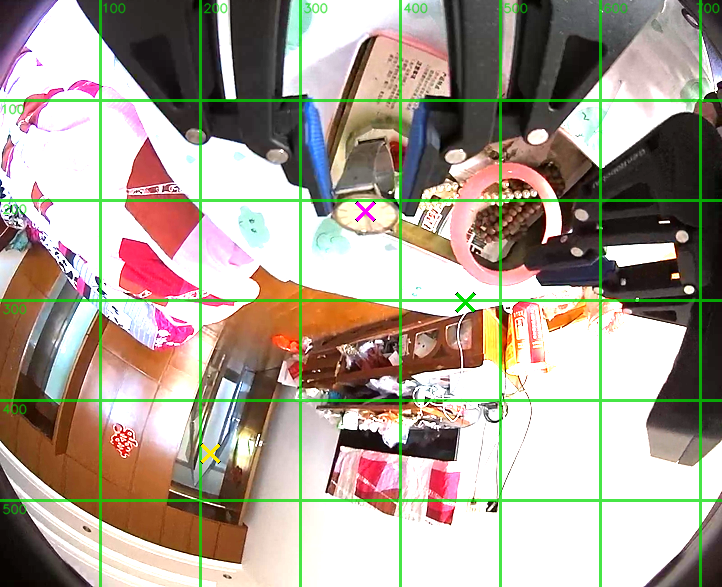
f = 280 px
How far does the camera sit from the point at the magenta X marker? 0.123 meters.
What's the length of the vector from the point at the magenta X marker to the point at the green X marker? 0.249 meters.
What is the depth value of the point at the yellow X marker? 3.101 meters.
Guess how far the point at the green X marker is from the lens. 0.333 meters.
